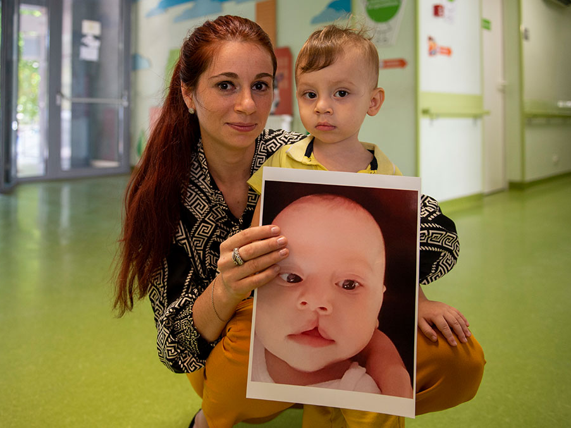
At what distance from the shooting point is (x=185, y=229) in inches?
51.7

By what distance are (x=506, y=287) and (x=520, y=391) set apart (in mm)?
1112

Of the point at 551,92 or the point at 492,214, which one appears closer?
the point at 492,214

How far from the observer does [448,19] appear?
4.81m

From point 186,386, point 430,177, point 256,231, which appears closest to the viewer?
point 256,231

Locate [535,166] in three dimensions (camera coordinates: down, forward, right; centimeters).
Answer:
(-61, 684, 321)

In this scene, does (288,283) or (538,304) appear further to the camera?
(538,304)

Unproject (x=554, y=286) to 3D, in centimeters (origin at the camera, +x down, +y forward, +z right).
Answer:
(37, 270, 137)

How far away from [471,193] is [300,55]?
189 inches

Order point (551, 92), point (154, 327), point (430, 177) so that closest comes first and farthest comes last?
point (154, 327) < point (430, 177) < point (551, 92)

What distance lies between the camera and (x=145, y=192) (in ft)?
4.15

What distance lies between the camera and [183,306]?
48.8 inches

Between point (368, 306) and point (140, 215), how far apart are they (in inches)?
24.0

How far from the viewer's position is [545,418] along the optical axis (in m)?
1.52

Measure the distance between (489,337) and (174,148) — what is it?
1475 mm

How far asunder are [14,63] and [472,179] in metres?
5.44

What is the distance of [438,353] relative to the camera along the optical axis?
1.11 metres

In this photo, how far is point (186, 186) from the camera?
1311 mm

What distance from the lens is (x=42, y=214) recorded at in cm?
477

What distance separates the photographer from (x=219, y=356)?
47.0 inches

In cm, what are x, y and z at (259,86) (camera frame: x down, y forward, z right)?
(-29, 119, -6)

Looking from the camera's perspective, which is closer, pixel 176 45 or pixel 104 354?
pixel 104 354

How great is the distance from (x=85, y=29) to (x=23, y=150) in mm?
1959
